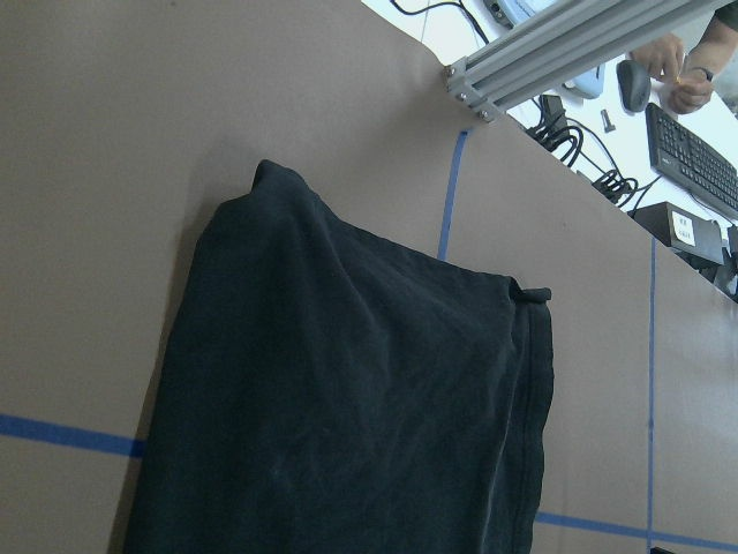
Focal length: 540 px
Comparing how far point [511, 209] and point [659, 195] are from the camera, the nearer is point [511, 209].
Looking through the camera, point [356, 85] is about 45 cm away.
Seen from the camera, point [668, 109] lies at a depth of 113 cm.
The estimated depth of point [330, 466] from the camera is 38 cm.
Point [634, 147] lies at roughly 102 cm from the camera.
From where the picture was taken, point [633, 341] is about 68 cm away.
